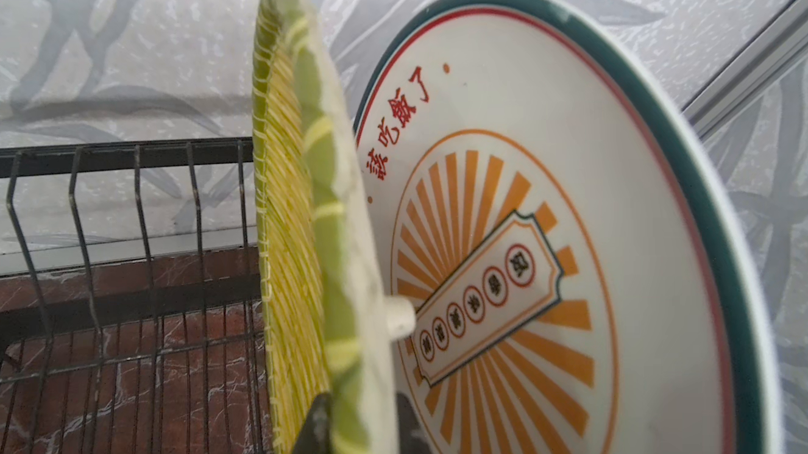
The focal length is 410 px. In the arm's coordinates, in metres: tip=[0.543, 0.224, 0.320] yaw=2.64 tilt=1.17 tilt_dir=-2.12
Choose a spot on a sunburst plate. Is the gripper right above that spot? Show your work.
Sunburst plate: at (545, 315)
Going straight down, the gripper lands at: (359, 410)
Offset right in the picture ≈ 0.049 m
Offset up in the picture ≈ 0.021 m
Picture right, in the arm's axes = (cos(yaw), sin(yaw)) = (cos(2.64), sin(2.64)) = (-0.877, 0.481)
Picture up, in the arm's axes = (-sin(yaw), cos(yaw)) = (-0.481, -0.877)
Move = offset right * picture right + offset up * picture up = 0.049 * (-0.877, 0.481) + 0.021 * (-0.481, -0.877) = (-0.053, 0.005) m
New position = tip + move = (0.543, 0.224) + (-0.053, 0.005) = (0.490, 0.229) m
Length of the move = sqrt((-0.053)^2 + 0.005^2) = 0.053 m
Lined up (within 0.02 m)? 0.053 >= 0.02, so no
